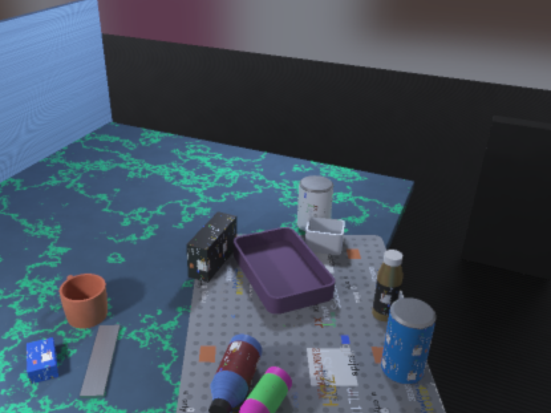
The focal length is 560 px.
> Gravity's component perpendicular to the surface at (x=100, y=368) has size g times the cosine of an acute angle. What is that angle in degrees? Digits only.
0
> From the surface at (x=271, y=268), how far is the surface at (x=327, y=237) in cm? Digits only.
13.4
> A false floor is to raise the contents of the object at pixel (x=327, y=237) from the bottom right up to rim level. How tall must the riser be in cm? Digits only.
4.6
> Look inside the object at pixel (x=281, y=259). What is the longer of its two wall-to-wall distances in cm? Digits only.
20.1
